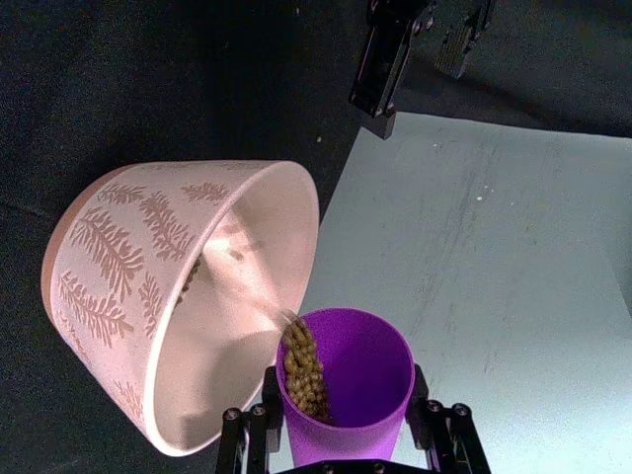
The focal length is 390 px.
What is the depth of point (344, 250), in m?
0.78
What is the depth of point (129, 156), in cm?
18.4
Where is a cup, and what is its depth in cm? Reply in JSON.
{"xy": [179, 345], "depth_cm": 21.7}
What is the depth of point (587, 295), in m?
0.66
